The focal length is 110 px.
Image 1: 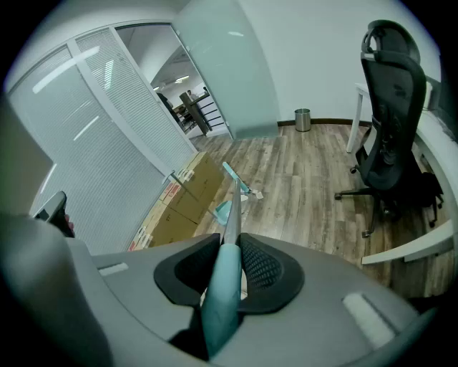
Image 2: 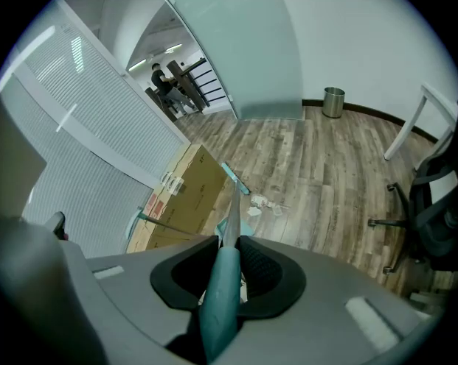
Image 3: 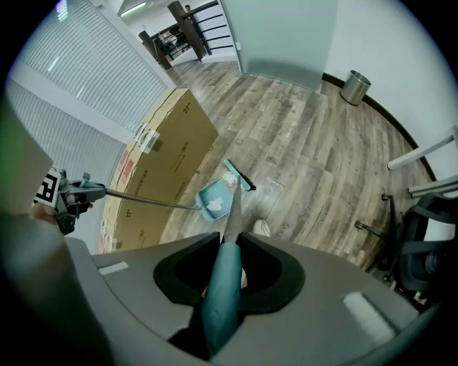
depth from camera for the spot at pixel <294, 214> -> Its depth is about 0.60 m.
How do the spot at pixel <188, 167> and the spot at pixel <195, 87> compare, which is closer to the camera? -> The spot at pixel <188, 167> is nearer.
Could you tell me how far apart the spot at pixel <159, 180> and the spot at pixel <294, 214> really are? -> Around 0.85 m, point to point.
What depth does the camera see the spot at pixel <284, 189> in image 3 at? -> It's roughly 0.65 m from the lens.
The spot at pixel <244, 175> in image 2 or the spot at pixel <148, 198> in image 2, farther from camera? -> I think the spot at pixel <244, 175> in image 2.
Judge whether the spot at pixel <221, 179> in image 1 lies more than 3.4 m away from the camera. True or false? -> false
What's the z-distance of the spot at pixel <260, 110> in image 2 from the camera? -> About 1.25 m from the camera.
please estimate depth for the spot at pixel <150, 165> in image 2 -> About 0.75 m from the camera.
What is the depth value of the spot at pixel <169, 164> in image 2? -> About 0.83 m.
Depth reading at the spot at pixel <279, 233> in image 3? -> Approximately 0.60 m.
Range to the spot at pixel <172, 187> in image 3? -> It's 0.70 m away.
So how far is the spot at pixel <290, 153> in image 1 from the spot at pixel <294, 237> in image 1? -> Approximately 0.98 m.
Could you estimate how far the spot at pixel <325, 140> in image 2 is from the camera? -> 0.82 m, roughly.
